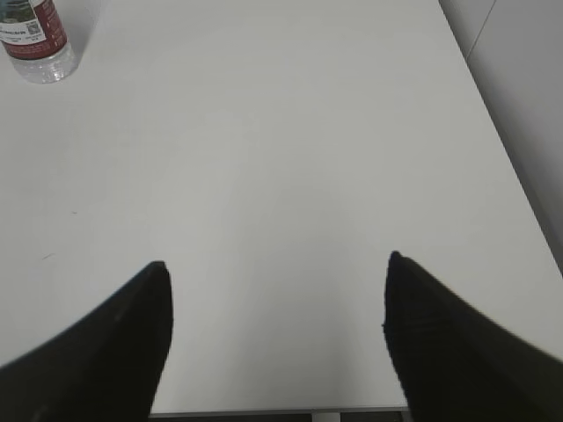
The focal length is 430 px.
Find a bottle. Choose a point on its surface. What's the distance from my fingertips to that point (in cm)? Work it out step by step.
Where the fingertips would meet: pixel (279, 286), depth ≈ 12.1 cm
Bottle: pixel (33, 40), depth ≈ 39.2 cm
Ahead = object depth − fingertip depth = 39.2 − 12.1 = 27.1 cm
Right of the fingertips ≈ -22.3 cm
Down from the fingertips ≈ -16.6 cm
Total distance = √(ahead² + right² + down²) = √(27.1² + (-22.3)² + (-16.6)²) = 38.8 cm
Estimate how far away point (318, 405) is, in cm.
28.3
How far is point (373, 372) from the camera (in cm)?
29.6
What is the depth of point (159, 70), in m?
0.457
